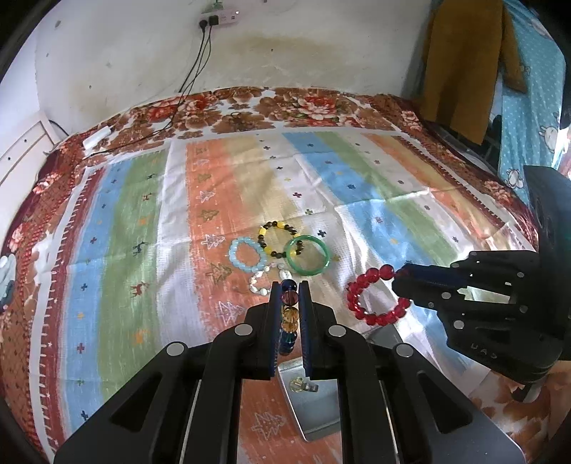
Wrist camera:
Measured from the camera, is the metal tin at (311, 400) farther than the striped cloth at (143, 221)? no
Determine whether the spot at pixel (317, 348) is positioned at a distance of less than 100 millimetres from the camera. yes
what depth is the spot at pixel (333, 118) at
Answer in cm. 83.1 centimetres
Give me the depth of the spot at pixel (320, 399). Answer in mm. 210 millimetres
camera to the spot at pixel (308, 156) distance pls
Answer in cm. 59.0 centimetres
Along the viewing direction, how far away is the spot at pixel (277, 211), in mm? 425 millimetres
